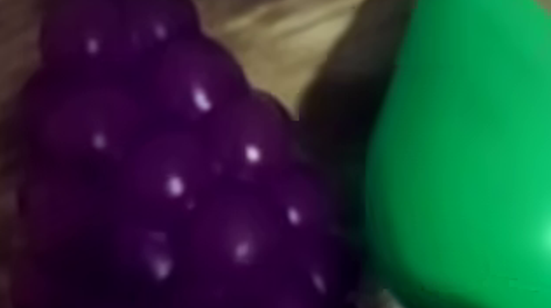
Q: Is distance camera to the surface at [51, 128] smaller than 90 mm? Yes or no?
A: no
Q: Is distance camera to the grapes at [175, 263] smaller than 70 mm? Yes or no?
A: no
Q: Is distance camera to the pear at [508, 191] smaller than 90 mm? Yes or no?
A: no
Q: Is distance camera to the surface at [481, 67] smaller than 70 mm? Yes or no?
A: no
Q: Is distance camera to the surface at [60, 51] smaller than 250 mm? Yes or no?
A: yes
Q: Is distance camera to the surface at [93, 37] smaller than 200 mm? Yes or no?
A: yes
